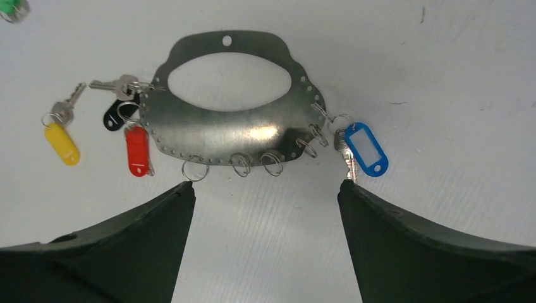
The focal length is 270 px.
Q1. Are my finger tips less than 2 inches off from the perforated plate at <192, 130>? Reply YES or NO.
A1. NO.

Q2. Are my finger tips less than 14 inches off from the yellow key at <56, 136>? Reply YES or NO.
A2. YES.

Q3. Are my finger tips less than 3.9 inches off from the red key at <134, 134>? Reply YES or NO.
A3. NO.

